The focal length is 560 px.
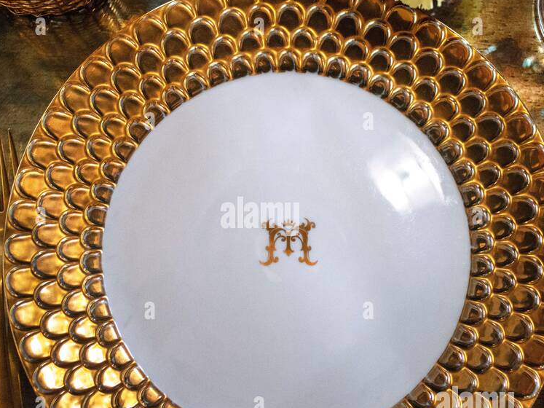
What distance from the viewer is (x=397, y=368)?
0.38m

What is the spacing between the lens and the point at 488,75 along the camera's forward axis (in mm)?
411

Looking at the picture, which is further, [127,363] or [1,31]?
[1,31]

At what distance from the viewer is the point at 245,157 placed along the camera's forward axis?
1.34 ft

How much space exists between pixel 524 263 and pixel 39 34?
1.34 feet

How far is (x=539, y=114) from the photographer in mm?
450

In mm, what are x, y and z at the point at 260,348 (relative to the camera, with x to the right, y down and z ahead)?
(-8, 102, 383)

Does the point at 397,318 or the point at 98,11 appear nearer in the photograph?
the point at 397,318

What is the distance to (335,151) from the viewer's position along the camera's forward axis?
1.34 ft

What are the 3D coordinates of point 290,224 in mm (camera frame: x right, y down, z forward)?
(13, 15, 400)

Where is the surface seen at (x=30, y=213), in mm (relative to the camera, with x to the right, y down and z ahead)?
(-168, 7, 384)

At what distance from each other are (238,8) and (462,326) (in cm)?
28

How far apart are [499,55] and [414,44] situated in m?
0.09

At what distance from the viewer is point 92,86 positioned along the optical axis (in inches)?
15.8

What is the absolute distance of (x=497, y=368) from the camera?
38 centimetres

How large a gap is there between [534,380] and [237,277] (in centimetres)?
22

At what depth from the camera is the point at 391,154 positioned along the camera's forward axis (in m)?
0.41

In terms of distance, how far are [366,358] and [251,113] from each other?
19cm

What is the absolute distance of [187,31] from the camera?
1.36ft

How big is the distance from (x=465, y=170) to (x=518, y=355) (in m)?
0.13
